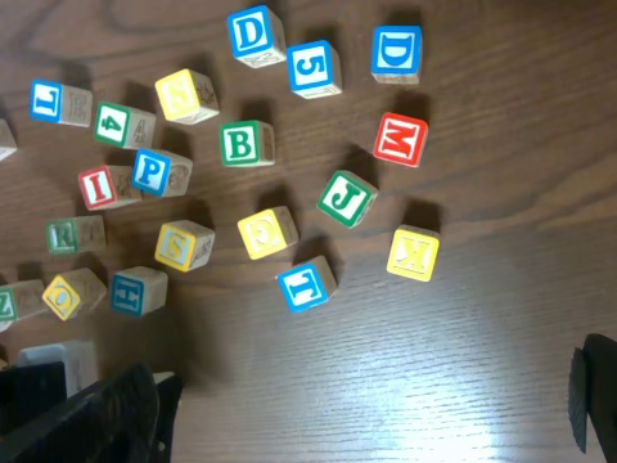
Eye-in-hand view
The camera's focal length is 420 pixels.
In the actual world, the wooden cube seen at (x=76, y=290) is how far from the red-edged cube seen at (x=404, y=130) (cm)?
29.9 cm
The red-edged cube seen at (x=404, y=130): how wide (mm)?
30 mm
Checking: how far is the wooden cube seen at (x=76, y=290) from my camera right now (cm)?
34.7 cm
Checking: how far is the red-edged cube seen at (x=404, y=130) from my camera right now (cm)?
27.1 cm
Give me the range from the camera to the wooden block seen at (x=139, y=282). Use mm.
329 mm
